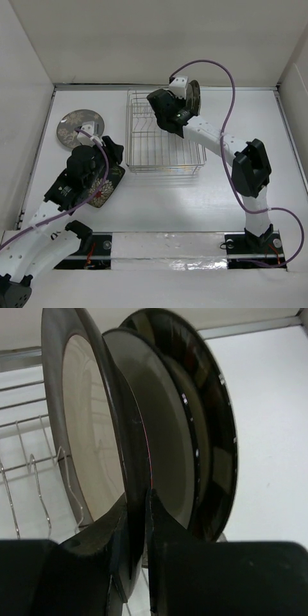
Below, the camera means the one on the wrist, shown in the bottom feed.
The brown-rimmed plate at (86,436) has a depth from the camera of 21.2 centimetres.
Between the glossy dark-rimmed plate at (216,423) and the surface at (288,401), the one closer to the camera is the glossy dark-rimmed plate at (216,423).
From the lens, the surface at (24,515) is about 31.0 centimetres away.
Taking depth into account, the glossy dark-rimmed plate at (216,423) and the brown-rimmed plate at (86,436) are 10.9 centimetres apart.
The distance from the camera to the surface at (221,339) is 48.6 centimetres.
